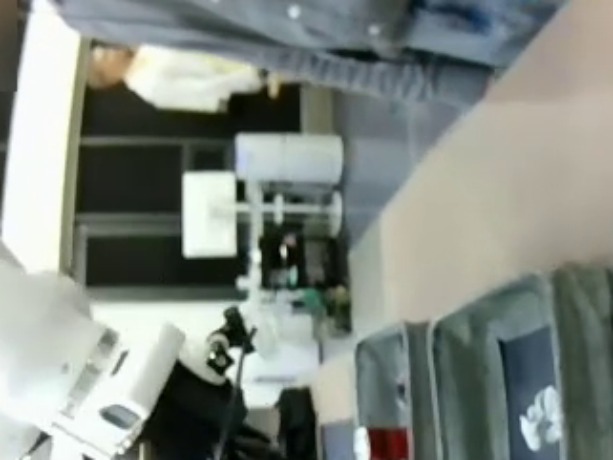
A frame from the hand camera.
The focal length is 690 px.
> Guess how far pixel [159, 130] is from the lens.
Around 6788 mm.
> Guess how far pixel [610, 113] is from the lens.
Around 572 mm.
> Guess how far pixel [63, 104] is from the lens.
Around 6233 mm.
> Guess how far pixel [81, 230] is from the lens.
Around 6674 mm.
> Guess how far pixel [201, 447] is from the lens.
Around 473 mm.
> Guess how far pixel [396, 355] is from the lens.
Around 1133 mm.
